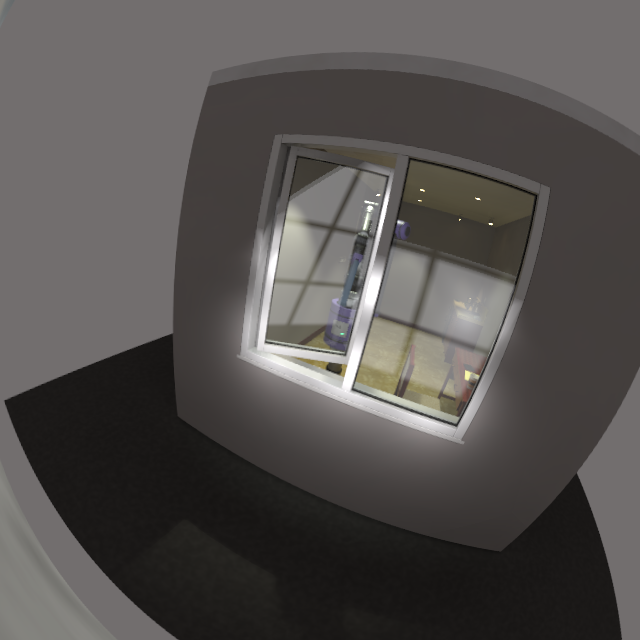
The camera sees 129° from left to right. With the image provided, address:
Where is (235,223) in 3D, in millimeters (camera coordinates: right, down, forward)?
(-466, -532, 1461)

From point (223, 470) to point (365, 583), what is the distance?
1240 millimetres

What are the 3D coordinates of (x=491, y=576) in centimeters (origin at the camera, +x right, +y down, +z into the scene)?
(115.3, 172.5, 109.8)

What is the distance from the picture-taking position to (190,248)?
5.365 ft

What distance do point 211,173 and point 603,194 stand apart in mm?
2052

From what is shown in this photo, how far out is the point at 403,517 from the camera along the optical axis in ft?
4.936

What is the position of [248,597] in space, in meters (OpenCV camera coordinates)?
(-0.375, 1.454, 0.950)

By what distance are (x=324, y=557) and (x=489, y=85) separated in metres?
2.613

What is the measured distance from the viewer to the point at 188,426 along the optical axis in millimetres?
2096

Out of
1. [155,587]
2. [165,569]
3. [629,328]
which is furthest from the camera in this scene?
[165,569]

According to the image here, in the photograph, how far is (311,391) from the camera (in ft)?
4.996

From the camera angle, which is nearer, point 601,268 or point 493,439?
point 601,268

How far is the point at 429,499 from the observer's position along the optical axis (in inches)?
55.07

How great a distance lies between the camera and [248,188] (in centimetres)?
137.9

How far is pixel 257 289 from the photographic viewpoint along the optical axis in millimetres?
1536

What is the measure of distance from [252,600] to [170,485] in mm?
940

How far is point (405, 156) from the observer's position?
105.2 centimetres

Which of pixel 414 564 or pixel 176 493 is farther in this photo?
pixel 176 493

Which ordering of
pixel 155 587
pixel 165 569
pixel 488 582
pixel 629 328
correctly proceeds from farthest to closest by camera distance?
pixel 488 582, pixel 165 569, pixel 155 587, pixel 629 328

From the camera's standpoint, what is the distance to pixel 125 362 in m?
2.637

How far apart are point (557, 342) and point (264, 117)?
1830 millimetres

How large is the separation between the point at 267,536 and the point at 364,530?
637mm

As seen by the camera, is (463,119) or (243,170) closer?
(463,119)
